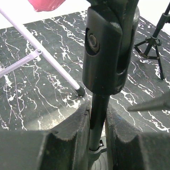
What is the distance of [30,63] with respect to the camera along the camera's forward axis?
45.4 centimetres

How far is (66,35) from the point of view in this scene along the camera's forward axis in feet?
1.82

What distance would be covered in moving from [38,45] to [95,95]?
0.23m

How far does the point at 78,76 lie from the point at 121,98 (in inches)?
5.34

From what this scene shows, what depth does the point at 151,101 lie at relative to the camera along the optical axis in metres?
0.18

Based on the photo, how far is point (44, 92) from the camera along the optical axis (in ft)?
1.30

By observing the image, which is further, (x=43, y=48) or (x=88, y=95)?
(x=88, y=95)

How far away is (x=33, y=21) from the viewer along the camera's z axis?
59.1cm

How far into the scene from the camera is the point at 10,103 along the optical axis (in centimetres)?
37.1

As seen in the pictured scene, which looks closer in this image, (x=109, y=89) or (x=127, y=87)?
(x=109, y=89)

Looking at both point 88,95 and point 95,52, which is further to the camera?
point 88,95

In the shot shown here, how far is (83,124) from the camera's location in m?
0.09

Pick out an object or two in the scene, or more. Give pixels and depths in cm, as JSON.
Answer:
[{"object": "black pole", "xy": [98, 106], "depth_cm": 10.4}]

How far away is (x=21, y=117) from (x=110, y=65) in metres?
0.32

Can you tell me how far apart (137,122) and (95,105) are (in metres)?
0.29

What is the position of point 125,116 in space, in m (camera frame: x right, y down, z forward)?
(0.101, 0.078, 0.371)

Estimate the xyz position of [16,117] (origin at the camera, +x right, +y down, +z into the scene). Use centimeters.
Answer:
(-14.8, 7.2, 35.0)

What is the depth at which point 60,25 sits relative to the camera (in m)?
0.59
